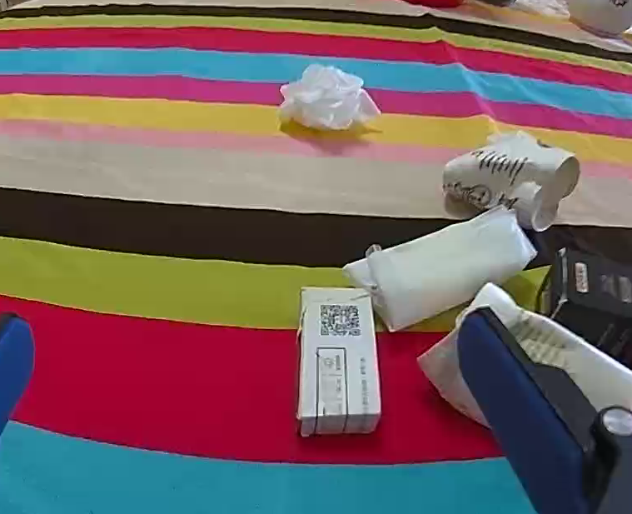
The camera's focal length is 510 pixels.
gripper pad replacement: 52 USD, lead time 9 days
Question: What is the distance between the camera and the striped tablecloth at (114, 507)? Report lengths in cm. Digits only.
Answer: 16.1

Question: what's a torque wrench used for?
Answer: It tightens fasteners to a specific torque.

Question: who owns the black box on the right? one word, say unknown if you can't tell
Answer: Unknown

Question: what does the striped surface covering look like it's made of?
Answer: Woven fabric

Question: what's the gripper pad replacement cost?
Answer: 52 USD

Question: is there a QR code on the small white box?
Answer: Yes, there's a QR code near one end of it.

